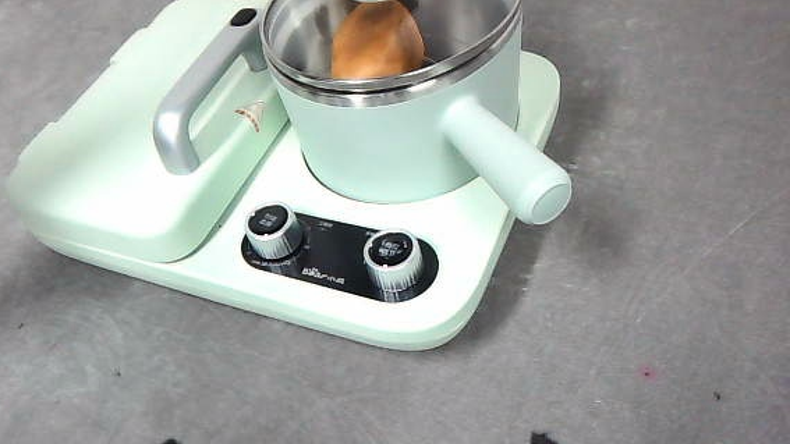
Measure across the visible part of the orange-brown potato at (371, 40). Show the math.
Physical size ~ 5.4 cm
Endpoints: (333, 44), (422, 35)
Apparent size = sqrt((422 - 333)**2 + (44 - 35)**2) = 89 px
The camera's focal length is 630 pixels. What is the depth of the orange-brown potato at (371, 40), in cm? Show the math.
Distance from the camera = focal length * physical size / apparent size = 630 * 5.4 / 89 = 38.2 cm
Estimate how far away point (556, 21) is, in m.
0.57
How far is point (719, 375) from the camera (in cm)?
35.7
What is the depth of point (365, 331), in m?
0.37
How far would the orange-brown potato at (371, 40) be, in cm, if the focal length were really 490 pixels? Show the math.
Distance from the camera = focal length * physical size / apparent size = 490 * 5.4 / 89 = 29.7 cm
